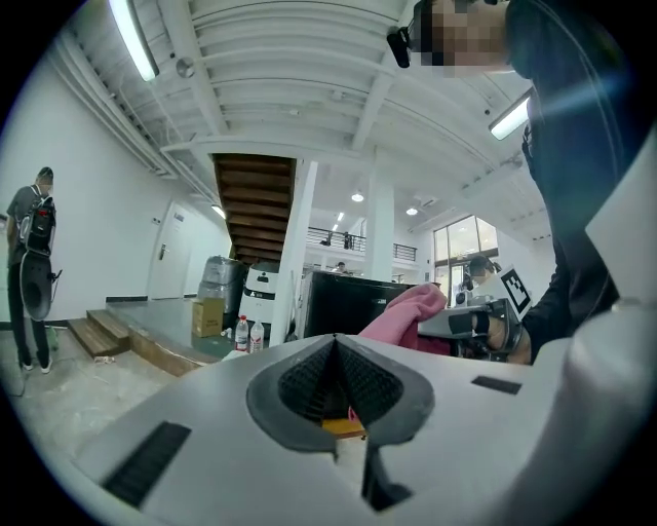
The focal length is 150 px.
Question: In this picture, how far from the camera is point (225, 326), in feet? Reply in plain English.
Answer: I'd say 6.2 feet.

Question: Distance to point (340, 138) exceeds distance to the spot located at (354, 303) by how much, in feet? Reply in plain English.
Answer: Roughly 3.8 feet.

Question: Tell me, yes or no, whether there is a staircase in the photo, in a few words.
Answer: Yes, there is a staircase.

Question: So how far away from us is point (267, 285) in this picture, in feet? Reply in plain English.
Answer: Roughly 6.9 feet.

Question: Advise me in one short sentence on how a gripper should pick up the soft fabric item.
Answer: Pinch a raised fold of the fabric and lift it slowly so it doesn't slip.

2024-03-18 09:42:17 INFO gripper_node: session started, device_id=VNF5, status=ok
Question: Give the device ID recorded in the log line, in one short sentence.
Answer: The device ID in the log line is VNF5.

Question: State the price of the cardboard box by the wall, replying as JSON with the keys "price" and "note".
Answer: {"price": null, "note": "The price can't be told from the photo."}

